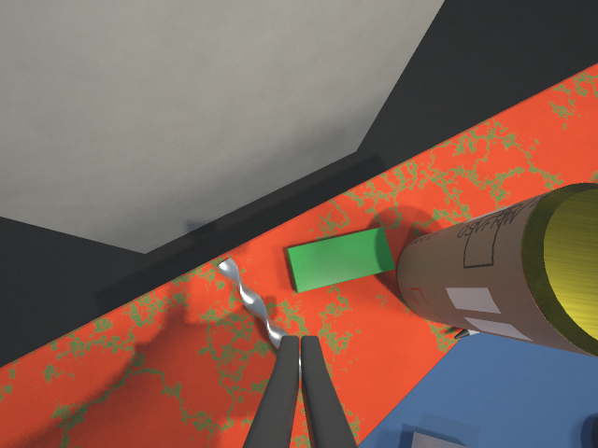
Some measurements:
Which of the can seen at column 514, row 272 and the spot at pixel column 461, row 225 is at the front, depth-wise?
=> The can seen at column 514, row 272.
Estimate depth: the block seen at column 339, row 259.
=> Approximately 8.0 inches.
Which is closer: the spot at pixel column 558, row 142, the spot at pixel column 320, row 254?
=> The spot at pixel column 320, row 254.
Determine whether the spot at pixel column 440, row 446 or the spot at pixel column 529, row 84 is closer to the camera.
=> The spot at pixel column 440, row 446.
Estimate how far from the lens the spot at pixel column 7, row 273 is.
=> Approximately 36.7 inches.
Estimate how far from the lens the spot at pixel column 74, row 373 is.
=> Approximately 7.5 inches.
